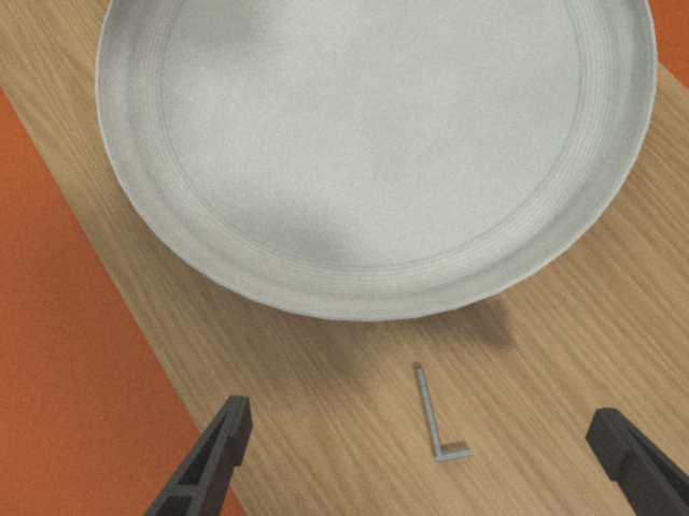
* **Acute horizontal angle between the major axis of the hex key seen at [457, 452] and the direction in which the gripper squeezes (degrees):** 77
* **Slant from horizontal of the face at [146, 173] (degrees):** 24
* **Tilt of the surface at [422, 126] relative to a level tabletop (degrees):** 0
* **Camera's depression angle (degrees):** 79
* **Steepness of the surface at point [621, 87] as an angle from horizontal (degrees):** 25
